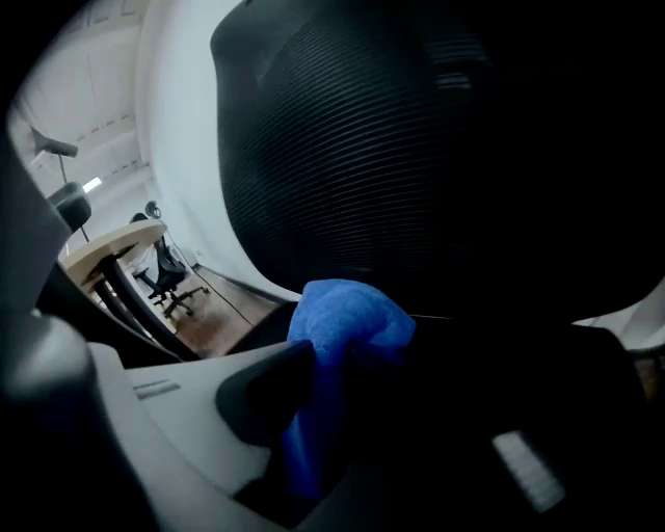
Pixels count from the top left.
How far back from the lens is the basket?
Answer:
The camera can't see the basket from here.
Estimate how far from the lens the blue cloth is.
Answer:
I'd say 0.093 metres.
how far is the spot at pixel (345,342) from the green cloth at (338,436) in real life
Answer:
I can't see the green cloth here.
